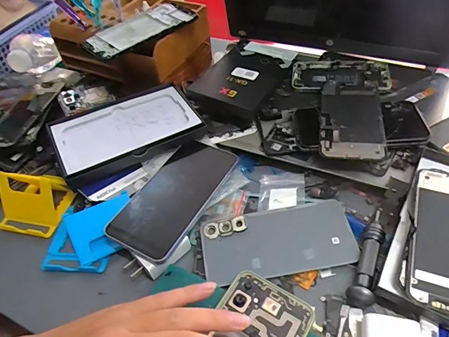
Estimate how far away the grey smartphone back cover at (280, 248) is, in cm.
35.8
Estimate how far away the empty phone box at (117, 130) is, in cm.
44.3
